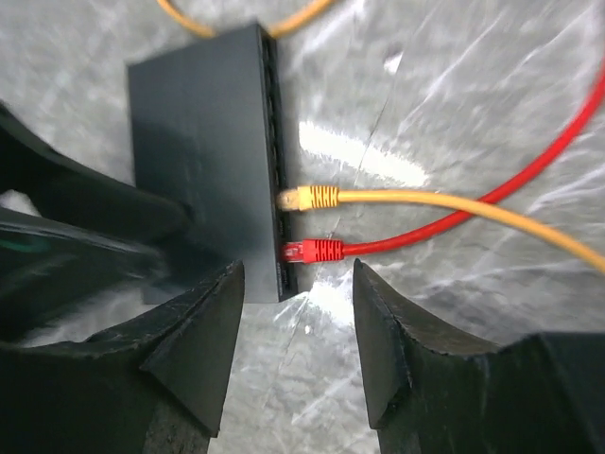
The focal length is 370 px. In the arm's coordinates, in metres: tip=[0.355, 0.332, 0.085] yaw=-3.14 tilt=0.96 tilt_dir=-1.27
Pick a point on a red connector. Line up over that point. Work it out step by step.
Red connector: at (307, 251)
Where the gripper would land: (342, 261)
Error right in the picture ≈ -0.017 m
Error up in the picture ≈ 0.006 m
Picture right, in the arm's axes = (cos(yaw), sin(yaw)) = (cos(-3.14), sin(-3.14)) = (-1.000, -0.002)
Picture up, in the arm's axes = (-sin(yaw), cos(yaw)) = (0.002, -1.000)
Move = error right * picture right + error up * picture up = -0.017 * (-1.000, -0.002) + 0.006 * (0.002, -1.000) = (0.017, -0.006) m
New position = tip + move = (0.355, 0.332) + (0.017, -0.006) = (0.372, 0.326) m
Length of the move = sqrt(0.017^2 + (-0.006)^2) = 0.018 m
Lined up before the move (within 0.02 m)? 0.018 < 0.02, so yes
